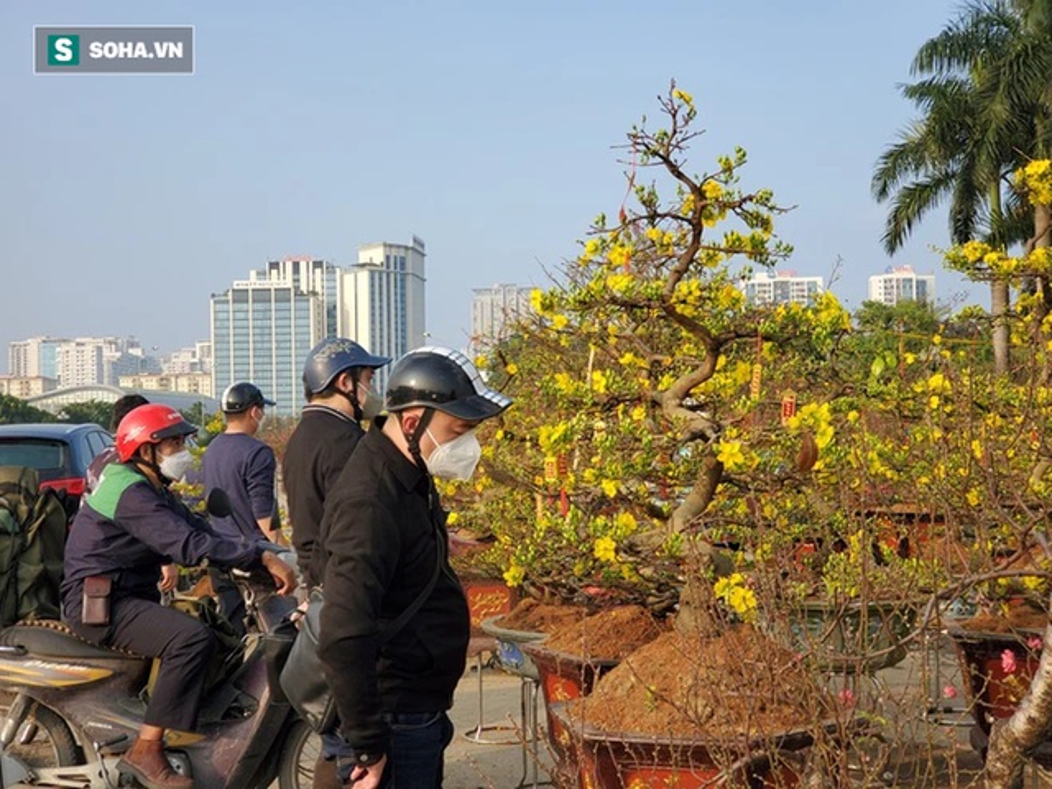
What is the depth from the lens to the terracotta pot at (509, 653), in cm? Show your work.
Edge pixels: (483, 621), (536, 681)
Physical size across the line of sight ≈ 35.6 cm
Size in the image = √((536 - 483)² + (681 - 621)²) = 80 px
Focal length ≈ 1390 px
Distance = focal length · physical size / size in the image = 1390 · 35.6 / 80 = 618.5 cm
